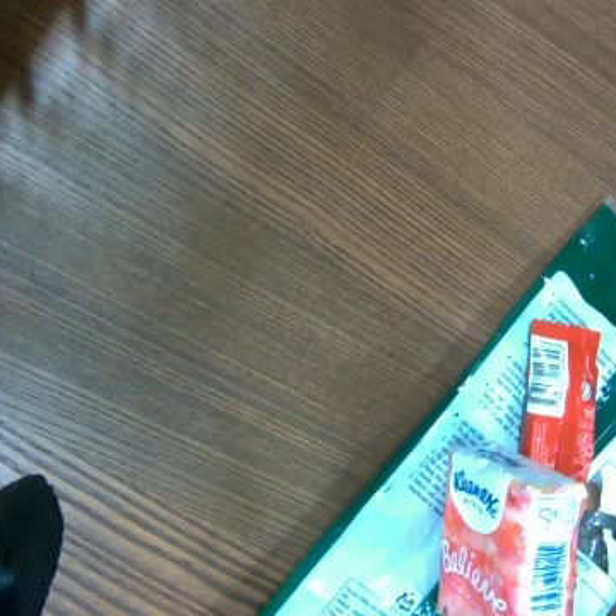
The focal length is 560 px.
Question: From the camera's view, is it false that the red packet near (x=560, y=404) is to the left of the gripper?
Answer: Yes.

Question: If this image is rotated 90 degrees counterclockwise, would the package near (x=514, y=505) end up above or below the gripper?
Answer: Above.

